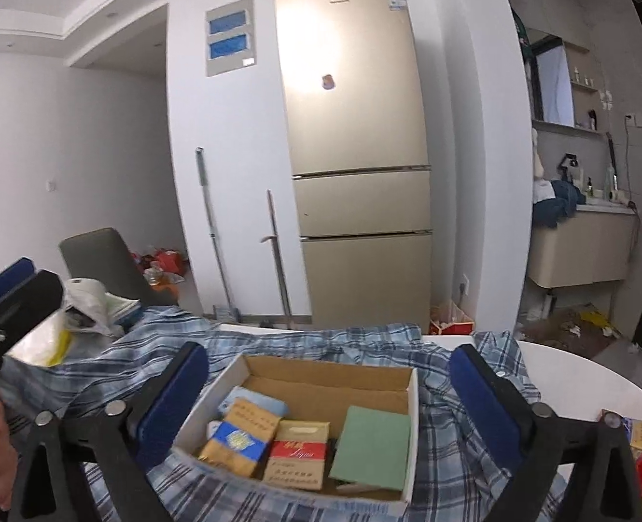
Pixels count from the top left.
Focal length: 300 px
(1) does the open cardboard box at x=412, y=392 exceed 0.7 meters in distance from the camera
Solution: no
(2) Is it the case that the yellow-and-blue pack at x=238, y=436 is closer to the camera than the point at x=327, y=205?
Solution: yes
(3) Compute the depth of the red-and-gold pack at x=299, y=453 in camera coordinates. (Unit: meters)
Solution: Close to 0.250 meters.
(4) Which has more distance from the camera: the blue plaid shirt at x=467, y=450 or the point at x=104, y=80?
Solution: The point at x=104, y=80 lies farther out.
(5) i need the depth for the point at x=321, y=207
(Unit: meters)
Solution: The camera is 1.138 meters from the point at x=321, y=207.
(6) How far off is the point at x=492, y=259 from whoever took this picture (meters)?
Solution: Roughly 1.163 meters.
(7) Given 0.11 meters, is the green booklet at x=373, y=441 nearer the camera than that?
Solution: no
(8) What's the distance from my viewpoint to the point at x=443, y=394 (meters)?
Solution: Its depth is about 0.308 meters.
